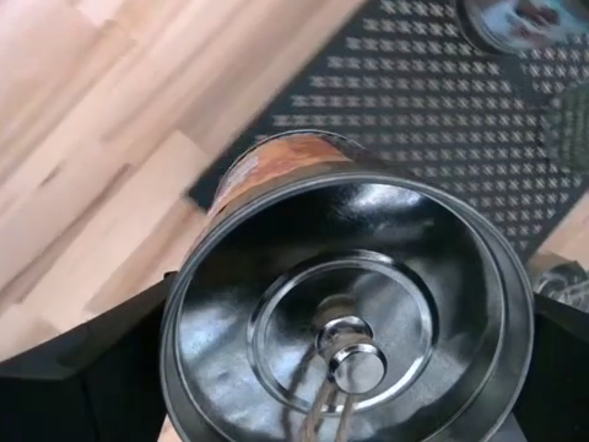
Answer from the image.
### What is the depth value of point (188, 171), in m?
0.362m.

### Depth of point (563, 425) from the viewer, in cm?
7.2cm.

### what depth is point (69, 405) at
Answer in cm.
5.5cm.

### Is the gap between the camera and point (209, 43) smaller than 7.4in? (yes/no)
No.

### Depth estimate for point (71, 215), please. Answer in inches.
13.6in.

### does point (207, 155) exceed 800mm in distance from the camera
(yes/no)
No.

